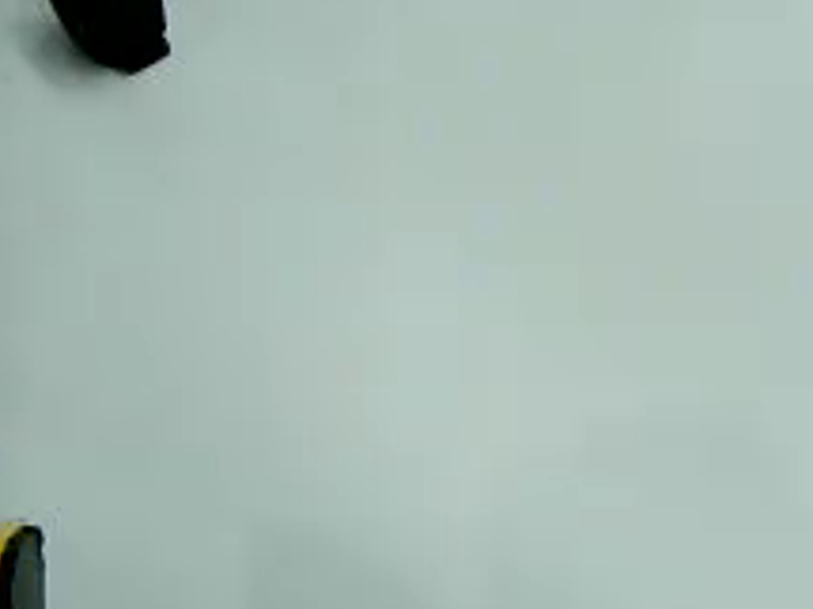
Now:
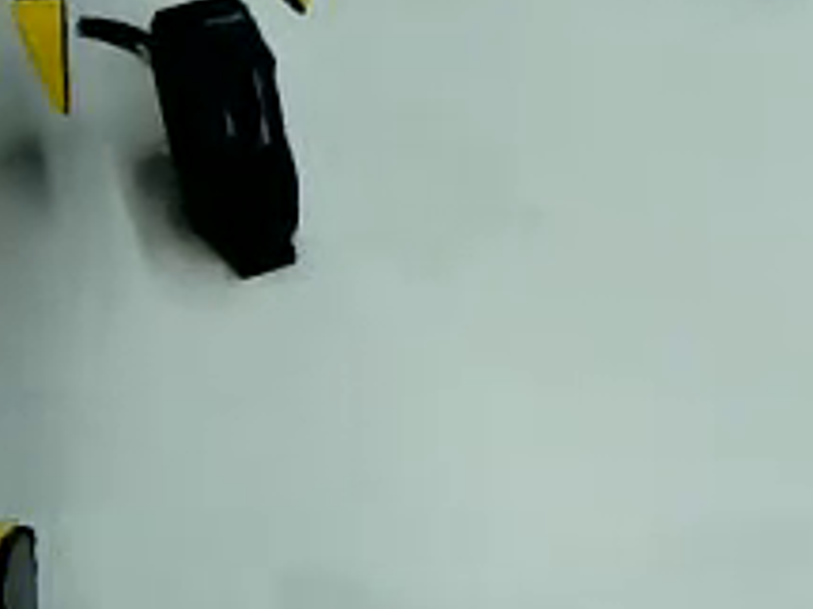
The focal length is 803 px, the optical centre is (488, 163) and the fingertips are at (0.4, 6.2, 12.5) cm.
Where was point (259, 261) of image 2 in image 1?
[139, 58]
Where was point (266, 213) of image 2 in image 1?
[141, 23]
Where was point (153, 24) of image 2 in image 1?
out of view
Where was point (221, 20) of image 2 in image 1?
out of view
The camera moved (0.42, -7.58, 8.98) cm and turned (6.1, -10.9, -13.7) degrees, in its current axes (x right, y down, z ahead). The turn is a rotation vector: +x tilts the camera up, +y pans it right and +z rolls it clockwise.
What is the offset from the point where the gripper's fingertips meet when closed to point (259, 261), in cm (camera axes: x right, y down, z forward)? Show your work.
Match in image 1: (139, 58)
Lens distortion: too large to triangulate
Estimated depth ≈ 30.0 cm
Right of the camera ≈ -8.8 cm
Down from the camera ≈ 3.8 cm
From the fingertips = (right, down, depth) - fingertips = (-8.8, 3.8, 30.0) - (0.4, 6.2, 12.5) = (-9.2, -2.4, 17.5) cm
Between the fingers? no
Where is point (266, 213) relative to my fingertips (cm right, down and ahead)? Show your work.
Match in image 1: (141, 23)
Lens distortion: too large to triangulate
Estimated depth ≈ 29.6 cm
Right of the camera ≈ -8.4 cm
Down from the camera ≈ 1.9 cm
From the fingertips = (right, down, depth) - fingertips = (-8.4, 1.9, 29.6) - (0.4, 6.2, 12.5) = (-8.8, -4.3, 17.1) cm
Between the fingers? no
